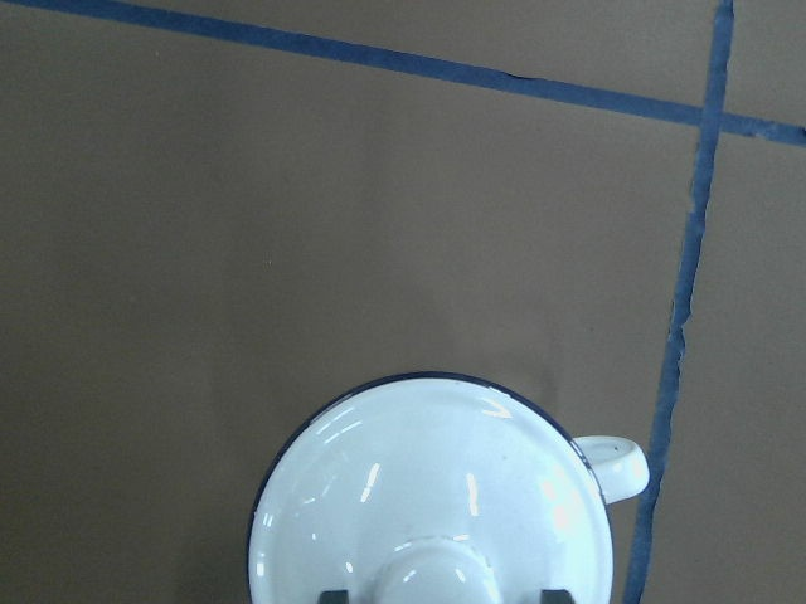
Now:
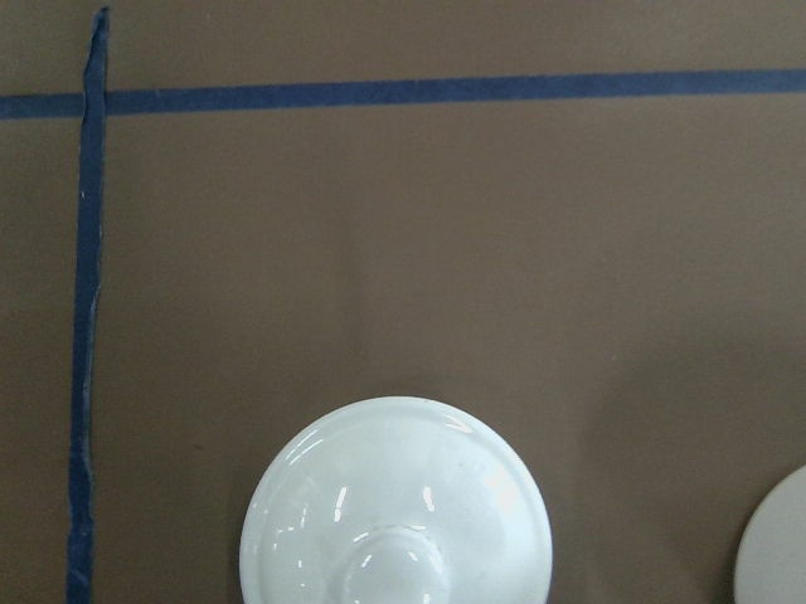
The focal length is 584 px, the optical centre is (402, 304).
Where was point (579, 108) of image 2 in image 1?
[287, 59]
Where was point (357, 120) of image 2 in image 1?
[110, 31]
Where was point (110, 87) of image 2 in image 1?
out of view
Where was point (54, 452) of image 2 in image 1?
out of view
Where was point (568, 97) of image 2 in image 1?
[280, 48]
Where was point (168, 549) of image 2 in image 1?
out of view
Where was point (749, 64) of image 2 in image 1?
[433, 53]
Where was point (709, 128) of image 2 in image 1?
[385, 97]
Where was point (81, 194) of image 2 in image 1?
out of view
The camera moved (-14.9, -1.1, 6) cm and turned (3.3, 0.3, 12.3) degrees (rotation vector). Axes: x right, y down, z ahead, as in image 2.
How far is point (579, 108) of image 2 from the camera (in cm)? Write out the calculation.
Match in image 1: (287, 59)
Lens distortion: small
With the camera's turn undone = (287, 59) rotated by (-3.3, -0.3, -12.3) degrees = (241, 127)
Disparity in x = 241 − 579 = -338 px
Pixels from centre = 241 − 402 = -161 px
Depth = (focal length × move right − pixels from centre × move ahead) / disparity = (584 × (-14.9) − (-161) × 6) / (-338) = (-8701.6 − (-966)) / (-338) = -7735.6 / (-338) = 22.9 cm
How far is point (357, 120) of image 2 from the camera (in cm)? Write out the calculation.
Match in image 1: (110, 31)
Lens distortion: small
With the camera's turn undone = (110, 31) rotated by (-3.3, -0.3, -12.3) degrees = (66, 137)
Disparity in x = 66 − 357 = -291 px
Pixels from centre = 66 − 402 = -336 px
Depth = (focal length × move right − pixels from centre × move ahead) / disparity = (584 × (-14.9) − (-336) × 6) / (-291) = (-8701.6 − (-2016)) / (-291) = -6685.6 / (-291) = 23.0 cm
